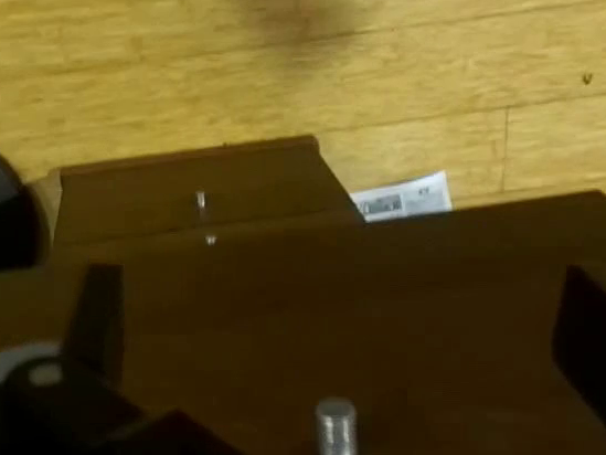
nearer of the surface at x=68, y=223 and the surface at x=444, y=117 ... The surface at x=68, y=223.
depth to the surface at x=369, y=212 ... 1.28 m.
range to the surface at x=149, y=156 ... 1.16 m.
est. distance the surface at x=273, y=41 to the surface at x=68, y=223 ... 0.39 m.
